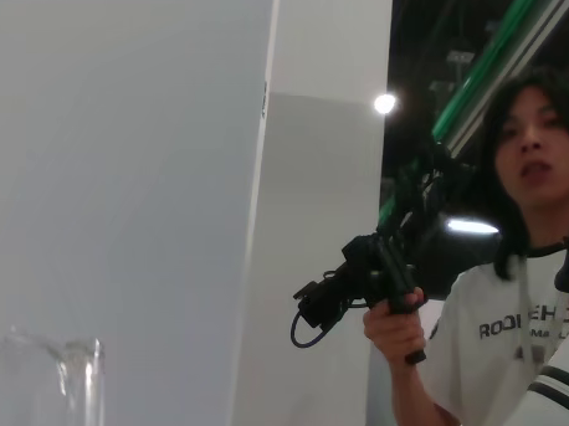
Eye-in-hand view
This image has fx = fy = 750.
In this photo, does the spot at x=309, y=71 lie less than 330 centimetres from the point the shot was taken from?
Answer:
Yes.
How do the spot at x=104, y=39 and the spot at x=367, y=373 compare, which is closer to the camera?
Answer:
The spot at x=104, y=39.
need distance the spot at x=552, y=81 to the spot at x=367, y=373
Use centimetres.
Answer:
91.0 centimetres.
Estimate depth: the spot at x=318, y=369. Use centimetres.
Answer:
180.4 centimetres.
